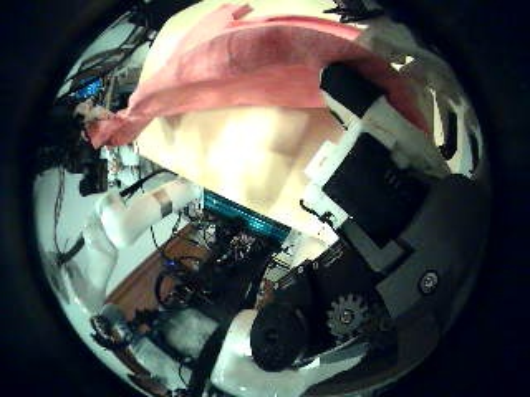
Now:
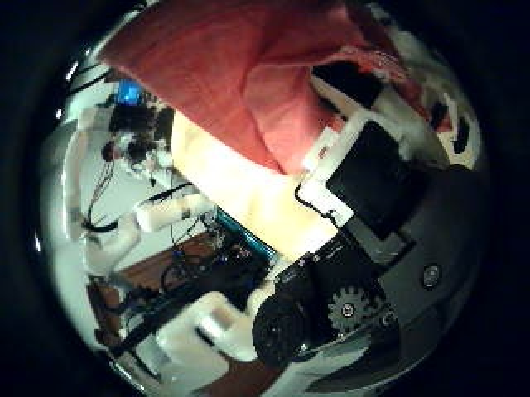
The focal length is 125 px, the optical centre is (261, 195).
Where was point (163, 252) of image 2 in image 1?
[147, 259]
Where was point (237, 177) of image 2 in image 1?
[235, 142]
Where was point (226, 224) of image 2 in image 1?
[219, 211]
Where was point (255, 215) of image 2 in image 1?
[267, 190]
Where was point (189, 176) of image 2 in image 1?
[161, 159]
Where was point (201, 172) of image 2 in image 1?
[177, 149]
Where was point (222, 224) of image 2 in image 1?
[213, 212]
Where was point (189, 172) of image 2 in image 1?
[160, 154]
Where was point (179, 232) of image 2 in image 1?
[162, 232]
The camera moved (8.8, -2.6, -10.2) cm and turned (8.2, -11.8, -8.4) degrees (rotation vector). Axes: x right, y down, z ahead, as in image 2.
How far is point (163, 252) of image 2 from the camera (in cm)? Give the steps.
Same point in image 1: (147, 259)
Lens distortion: too large to triangulate
Estimated depth ~ 130.2 cm
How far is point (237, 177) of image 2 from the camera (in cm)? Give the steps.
Same point in image 1: (235, 142)
Lens distortion: small
Without the rotation = (235, 142) rotated by (-8.2, 11.8, 8.4) degrees = (268, 161)
Disparity in x = 268 - 237 = 31 px
Pixels from centre = 268 - 261 = 7 px
Depth = (focal length * move right - pixels from centre * move ahead) / disparity = (125 * 8.8 - 7 * (-10.2)) / 31 = (1100 - (-71.4)) / 31 = 1171.4 / 31 = 37.8 cm
